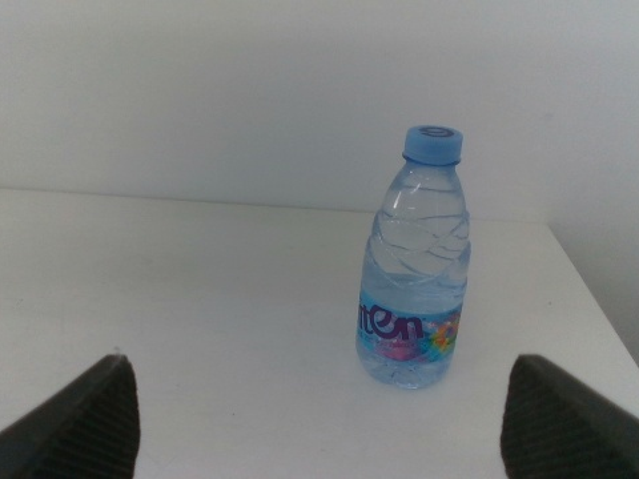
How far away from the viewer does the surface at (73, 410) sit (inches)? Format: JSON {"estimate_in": 3.6}
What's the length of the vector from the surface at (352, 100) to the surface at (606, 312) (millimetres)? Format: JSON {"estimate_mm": 374}
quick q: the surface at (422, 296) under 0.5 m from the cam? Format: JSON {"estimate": true}
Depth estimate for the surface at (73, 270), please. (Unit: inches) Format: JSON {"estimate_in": 20.0}
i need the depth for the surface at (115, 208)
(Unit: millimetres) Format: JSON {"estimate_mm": 632}
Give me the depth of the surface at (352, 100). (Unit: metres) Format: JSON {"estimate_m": 0.604}
